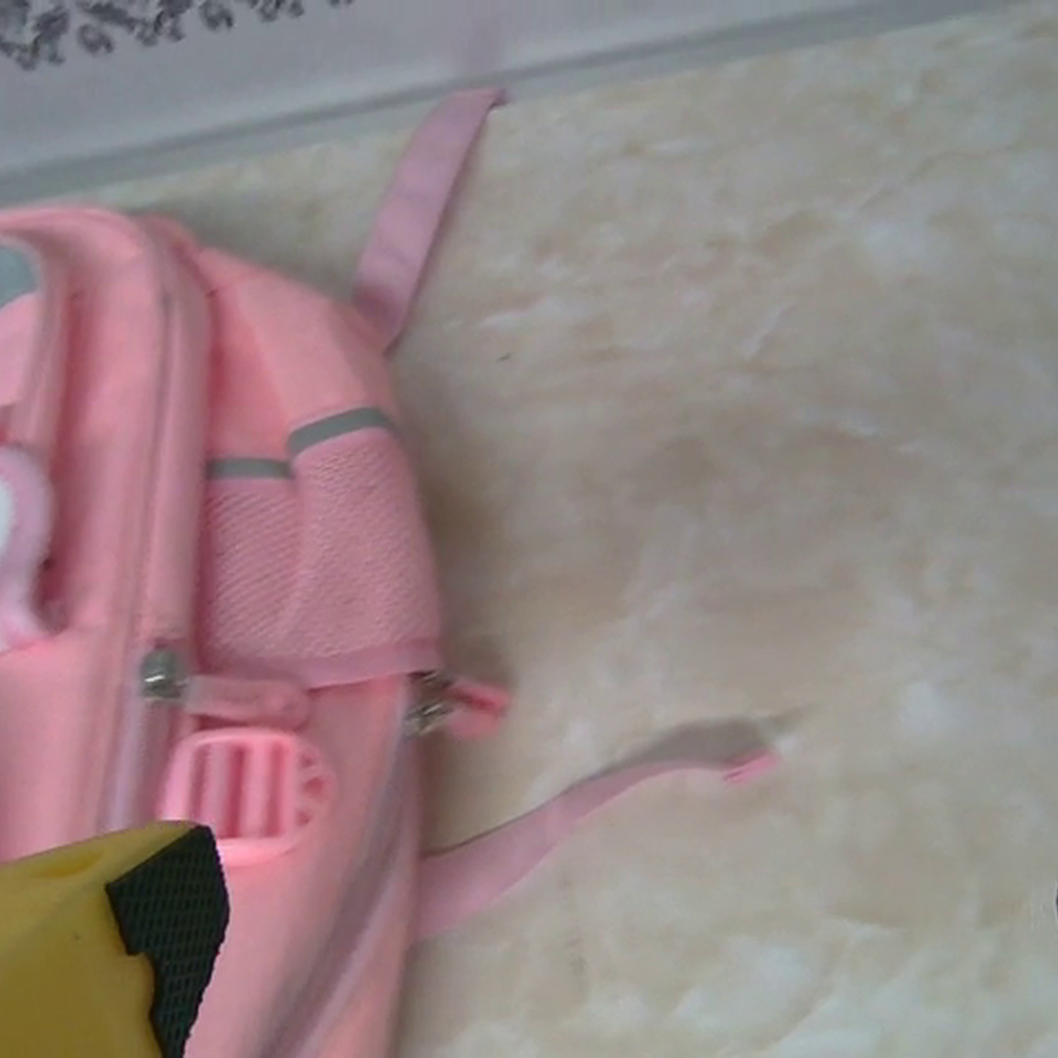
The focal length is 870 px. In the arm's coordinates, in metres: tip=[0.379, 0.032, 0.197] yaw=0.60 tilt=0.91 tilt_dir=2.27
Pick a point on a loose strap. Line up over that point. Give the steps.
Loose strap: pixel (596, 805)
Going straight down, the gripper lands at: (716, 927)
Gap right in the picture ≈ -0.037 m
Gap up in the picture ≈ 0.038 m
Picture right, in the arm's axes = (cos(yaw), sin(yaw)) = (cos(0.60), sin(0.60)) = (0.825, 0.565)
Picture up, in the arm's axes = (-sin(yaw), cos(yaw)) = (-0.565, 0.825)
Move = gap right × picture right + gap up × picture up = -0.037 × (0.825, 0.565) + 0.038 × (-0.565, 0.825) = (-0.052, 0.010) m
Target = tip + move = (0.379, 0.032) + (-0.052, 0.010) = (0.327, 0.042) m
Distance to move = √((-0.052)² + 0.010²) = 0.053 m
Already lined up (within 0.02 m)? 0.053 ≥ 0.02, so no
